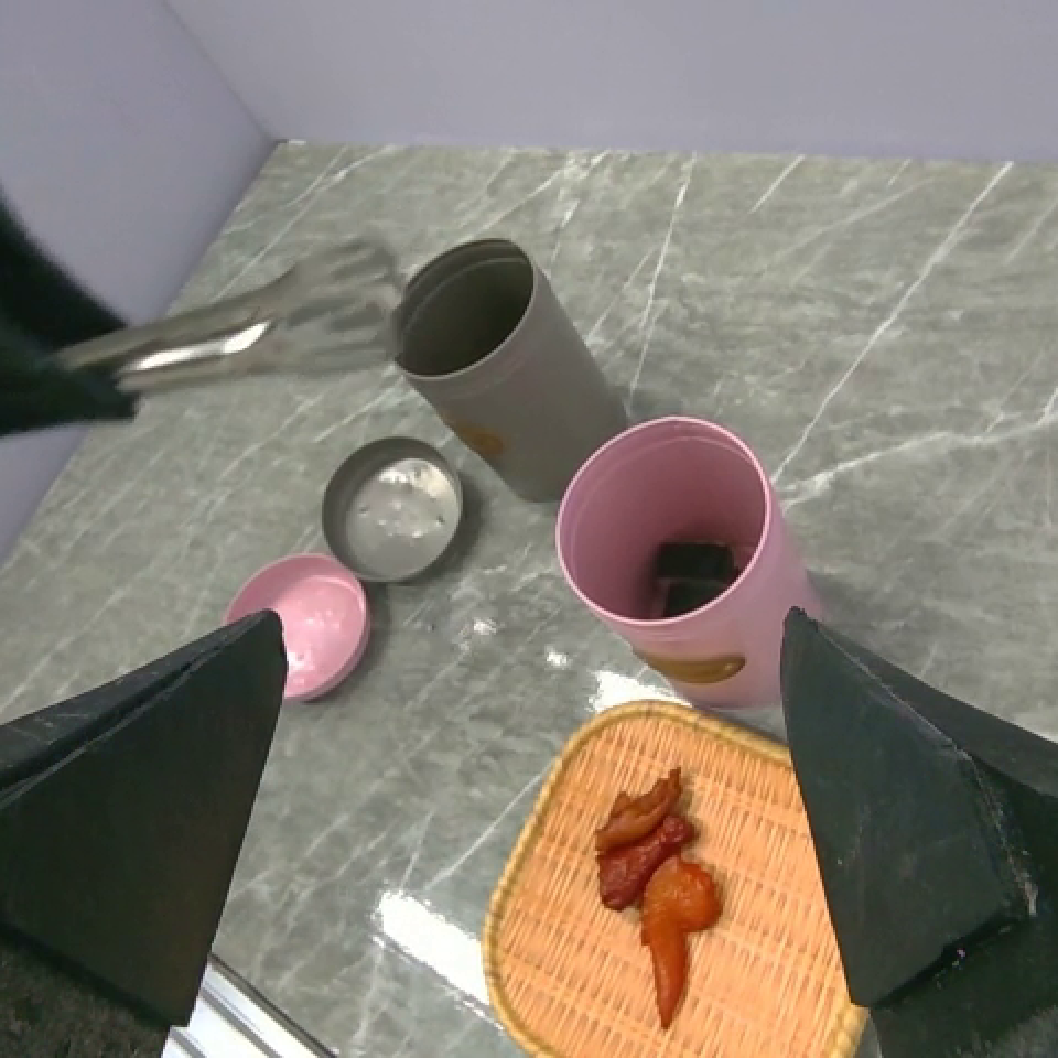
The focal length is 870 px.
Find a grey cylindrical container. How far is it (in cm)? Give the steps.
Pixel: (510, 386)
Endpoints: (445, 423), (568, 316)
Size in the image = sqrt((568 - 445)**2 + (423 - 316)**2) = 163 px
True size ~ 10.0 cm
Depth = focal length * true size / size in the image = 870 * 10.0 / 163 = 53.4 cm
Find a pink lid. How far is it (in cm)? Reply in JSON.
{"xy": [314, 594], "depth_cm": 65.8}
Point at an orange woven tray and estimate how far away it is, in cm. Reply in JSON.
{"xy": [565, 959], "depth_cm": 47.1}
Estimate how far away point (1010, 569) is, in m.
0.480
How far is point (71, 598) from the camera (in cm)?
79.0
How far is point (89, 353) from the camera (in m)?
0.444
